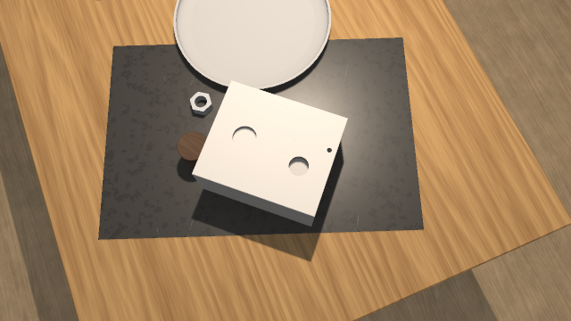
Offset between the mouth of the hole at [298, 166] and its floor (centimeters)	0.9 cm
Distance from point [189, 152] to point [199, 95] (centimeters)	8.9 cm
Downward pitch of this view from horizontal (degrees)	74 deg
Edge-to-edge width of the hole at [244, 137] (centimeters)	2.8 cm
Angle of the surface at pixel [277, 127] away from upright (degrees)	90 deg
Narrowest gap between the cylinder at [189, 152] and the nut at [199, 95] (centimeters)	3.7 cm
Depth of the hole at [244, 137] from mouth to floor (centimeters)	0.5 cm
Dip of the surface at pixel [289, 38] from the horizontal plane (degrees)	0 deg
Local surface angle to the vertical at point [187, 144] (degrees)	90 deg
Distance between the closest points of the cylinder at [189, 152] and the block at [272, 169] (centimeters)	0.5 cm
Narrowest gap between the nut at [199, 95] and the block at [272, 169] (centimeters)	3.0 cm
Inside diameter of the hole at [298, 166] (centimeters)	2.3 cm
